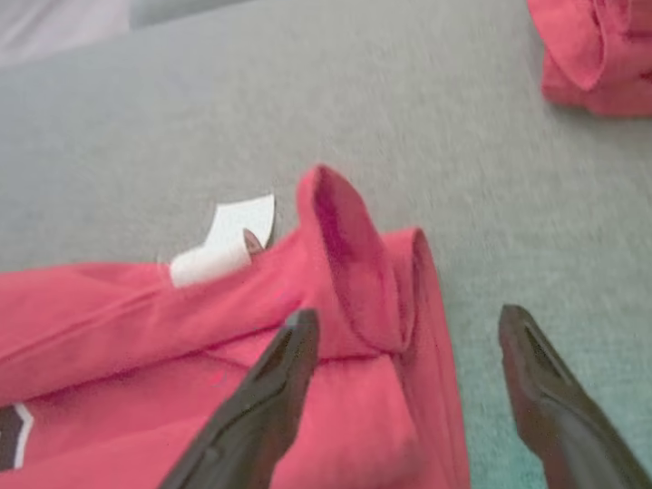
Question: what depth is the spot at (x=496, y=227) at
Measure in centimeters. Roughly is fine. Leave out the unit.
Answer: 16

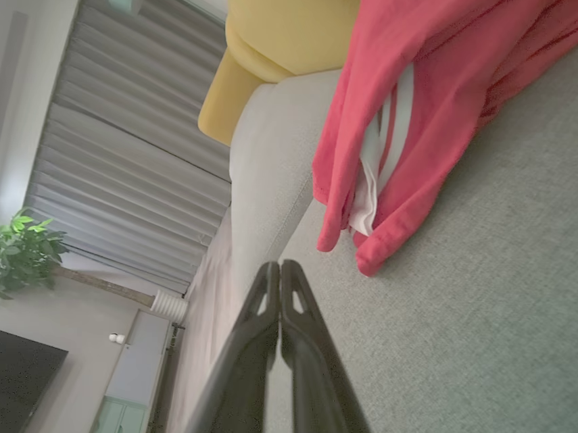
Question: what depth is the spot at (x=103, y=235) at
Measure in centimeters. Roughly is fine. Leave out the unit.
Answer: 388

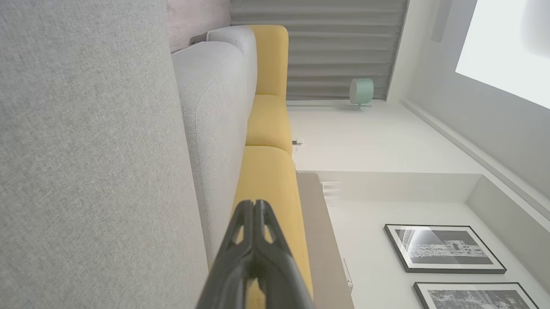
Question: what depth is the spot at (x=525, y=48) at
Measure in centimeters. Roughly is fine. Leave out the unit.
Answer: 216

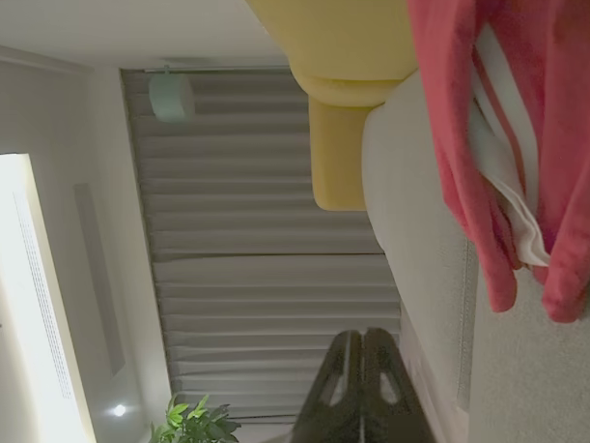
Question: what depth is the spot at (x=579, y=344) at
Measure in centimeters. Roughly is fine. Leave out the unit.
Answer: 21

